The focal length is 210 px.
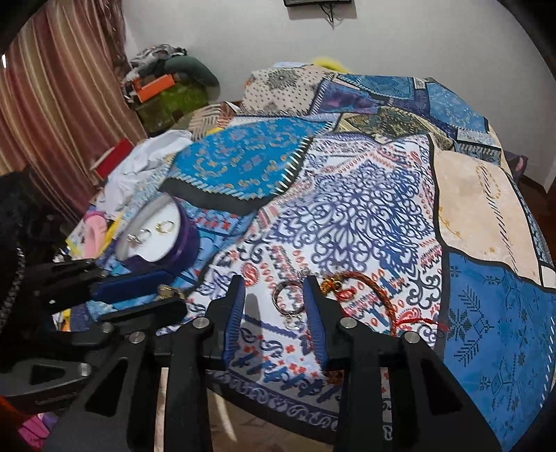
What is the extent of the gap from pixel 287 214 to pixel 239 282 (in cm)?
7.4

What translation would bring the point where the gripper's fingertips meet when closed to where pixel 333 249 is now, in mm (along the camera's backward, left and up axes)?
(-9, -40, 24)

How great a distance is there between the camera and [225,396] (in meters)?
0.086

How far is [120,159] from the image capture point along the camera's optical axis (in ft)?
3.130

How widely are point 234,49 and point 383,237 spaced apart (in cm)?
168.6

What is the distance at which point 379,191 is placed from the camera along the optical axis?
6.08 inches

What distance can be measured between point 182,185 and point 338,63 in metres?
1.349

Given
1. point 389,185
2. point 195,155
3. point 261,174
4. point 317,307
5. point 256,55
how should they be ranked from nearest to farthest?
point 317,307 → point 389,185 → point 261,174 → point 195,155 → point 256,55

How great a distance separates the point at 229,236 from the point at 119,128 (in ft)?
5.999

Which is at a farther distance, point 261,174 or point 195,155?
point 195,155

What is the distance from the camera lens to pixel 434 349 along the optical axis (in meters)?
0.081

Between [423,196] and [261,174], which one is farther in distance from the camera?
[261,174]

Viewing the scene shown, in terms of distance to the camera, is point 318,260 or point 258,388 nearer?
point 258,388

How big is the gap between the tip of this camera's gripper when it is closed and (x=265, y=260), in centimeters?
2.5

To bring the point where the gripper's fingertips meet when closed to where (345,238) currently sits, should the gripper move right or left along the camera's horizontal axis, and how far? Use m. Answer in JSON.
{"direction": "right", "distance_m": 0.049}

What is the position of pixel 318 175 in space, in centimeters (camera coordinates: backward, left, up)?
(-22.2, -5.1, 5.9)

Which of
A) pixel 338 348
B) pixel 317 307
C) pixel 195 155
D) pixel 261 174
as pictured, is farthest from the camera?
pixel 195 155

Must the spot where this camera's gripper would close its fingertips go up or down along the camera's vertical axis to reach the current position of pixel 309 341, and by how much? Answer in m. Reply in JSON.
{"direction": "down", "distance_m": 0.027}

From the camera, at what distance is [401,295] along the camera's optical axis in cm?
11.0

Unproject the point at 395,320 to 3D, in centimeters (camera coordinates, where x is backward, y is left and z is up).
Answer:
(-10.2, -7.3, -5.3)

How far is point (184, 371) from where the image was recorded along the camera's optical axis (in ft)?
0.169

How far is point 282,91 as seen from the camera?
0.503 metres

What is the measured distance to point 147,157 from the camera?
0.735 meters

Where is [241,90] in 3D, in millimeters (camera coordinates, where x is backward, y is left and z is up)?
(-1417, 227, 1099)

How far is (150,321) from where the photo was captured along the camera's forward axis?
0.301 ft

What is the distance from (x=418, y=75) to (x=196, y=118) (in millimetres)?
1362

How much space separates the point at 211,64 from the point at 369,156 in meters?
1.734
